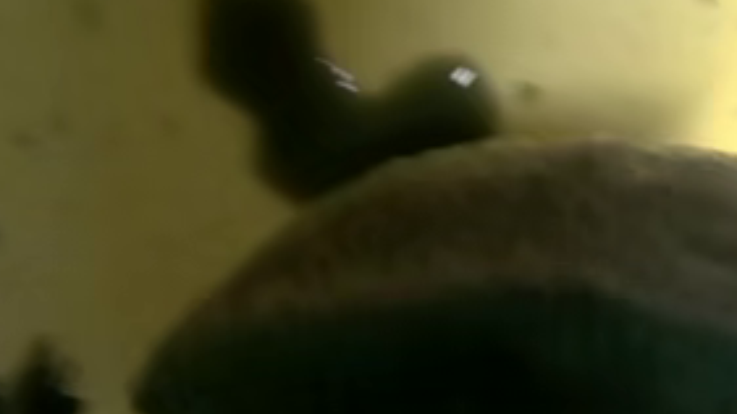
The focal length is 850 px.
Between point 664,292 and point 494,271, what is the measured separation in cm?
1.6

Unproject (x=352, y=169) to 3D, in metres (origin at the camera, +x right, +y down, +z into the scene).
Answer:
(-0.001, -0.004, 0.093)

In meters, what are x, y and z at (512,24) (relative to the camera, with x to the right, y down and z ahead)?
(0.015, -0.019, 0.087)

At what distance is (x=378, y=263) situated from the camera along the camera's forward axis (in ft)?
0.26

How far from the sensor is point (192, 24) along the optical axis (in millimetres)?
88

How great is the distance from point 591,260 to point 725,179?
0.083 ft

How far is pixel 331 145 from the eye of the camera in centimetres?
9.2

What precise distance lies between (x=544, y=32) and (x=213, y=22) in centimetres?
3.2

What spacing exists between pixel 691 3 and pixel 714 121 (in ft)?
0.04

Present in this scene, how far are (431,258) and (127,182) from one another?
0.03 meters

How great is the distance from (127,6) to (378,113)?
0.083ft

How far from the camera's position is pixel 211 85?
90mm

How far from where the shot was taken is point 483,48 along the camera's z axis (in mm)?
88

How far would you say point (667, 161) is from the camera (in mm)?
87

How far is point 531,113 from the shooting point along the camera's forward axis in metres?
0.09

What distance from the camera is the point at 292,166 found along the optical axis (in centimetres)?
9.3

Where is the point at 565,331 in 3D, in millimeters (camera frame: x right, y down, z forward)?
(17, 11, 71)

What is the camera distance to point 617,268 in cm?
7.3
